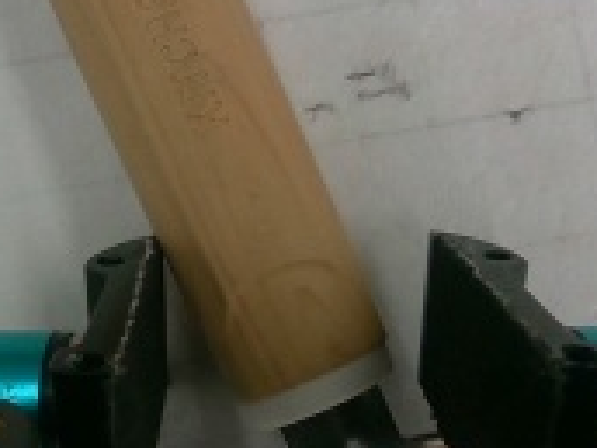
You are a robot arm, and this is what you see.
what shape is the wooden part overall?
long, straight-sided bar
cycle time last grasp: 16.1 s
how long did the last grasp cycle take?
16.1 s
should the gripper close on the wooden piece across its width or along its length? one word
Width
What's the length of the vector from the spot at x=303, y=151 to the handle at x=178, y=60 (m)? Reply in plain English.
The distance of the spot at x=303, y=151 from the handle at x=178, y=60 is about 0.019 m.
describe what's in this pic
A light wooden handle with a pale collar at its lower end lies on a whitish, marked surface between two black gripper jaws.
